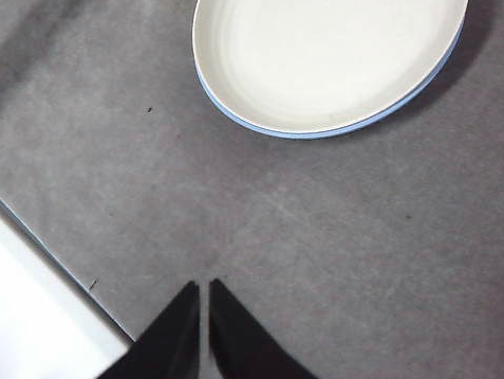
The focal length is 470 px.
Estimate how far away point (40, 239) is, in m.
0.422
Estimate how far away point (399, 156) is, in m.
0.325
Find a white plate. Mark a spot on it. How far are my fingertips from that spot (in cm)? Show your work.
Where the fingertips would meet: pixel (205, 296), depth ≈ 12.3 cm
White plate: pixel (323, 26), depth ≈ 37.5 cm
Ahead = object depth − fingertip depth = 37.5 − 12.3 = 25.2 cm
Right of the fingertips ≈ 9.5 cm
Down from the fingertips ≈ -15.1 cm
Total distance = √(ahead² + right² + down²) = √(25.2² + 9.5² + (-15.1)²) = 30.9 cm
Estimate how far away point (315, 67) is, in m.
0.366
